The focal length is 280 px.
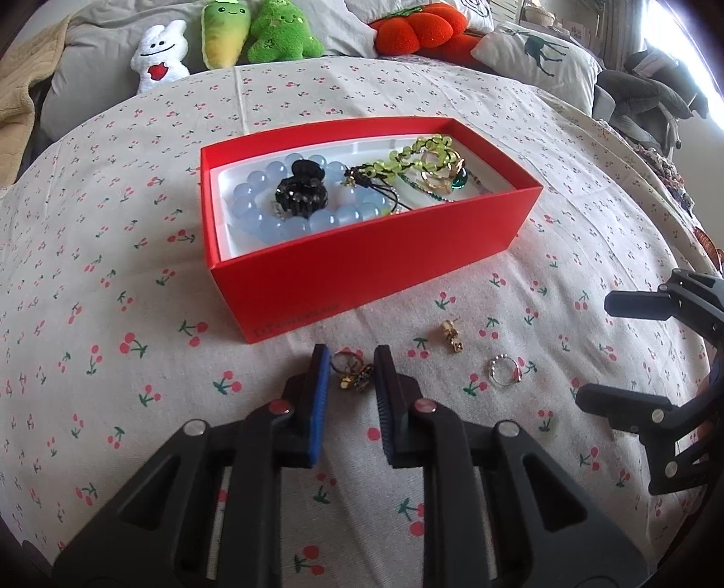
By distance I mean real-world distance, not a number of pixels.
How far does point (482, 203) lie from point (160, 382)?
0.168 m

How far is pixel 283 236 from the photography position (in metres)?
0.107

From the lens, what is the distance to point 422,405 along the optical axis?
0.077m

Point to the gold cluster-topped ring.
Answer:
[352,373]

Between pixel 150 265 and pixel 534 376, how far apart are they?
22.4 centimetres

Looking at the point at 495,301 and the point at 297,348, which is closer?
the point at 297,348

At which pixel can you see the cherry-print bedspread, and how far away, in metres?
(136, 362), 0.101 metres

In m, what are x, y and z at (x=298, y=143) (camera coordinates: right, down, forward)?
(-0.030, -0.083, 0.147)

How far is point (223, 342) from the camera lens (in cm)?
11.7

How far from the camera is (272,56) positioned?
400mm

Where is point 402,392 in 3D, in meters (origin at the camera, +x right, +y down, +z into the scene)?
(0.017, 0.036, 0.088)

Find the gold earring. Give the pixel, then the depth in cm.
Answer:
(450, 335), 12.9 cm

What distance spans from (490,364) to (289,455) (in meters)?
0.103

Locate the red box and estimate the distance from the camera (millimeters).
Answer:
(362,267), 113 millimeters

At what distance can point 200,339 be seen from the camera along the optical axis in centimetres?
11.5

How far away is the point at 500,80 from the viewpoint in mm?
388

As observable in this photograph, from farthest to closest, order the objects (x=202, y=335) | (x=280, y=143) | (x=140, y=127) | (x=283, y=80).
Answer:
(x=283, y=80)
(x=140, y=127)
(x=280, y=143)
(x=202, y=335)

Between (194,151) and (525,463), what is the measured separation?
30.4cm

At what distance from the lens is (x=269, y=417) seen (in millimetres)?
72

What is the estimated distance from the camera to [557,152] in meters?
0.300

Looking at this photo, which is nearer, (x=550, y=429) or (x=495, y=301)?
(x=550, y=429)
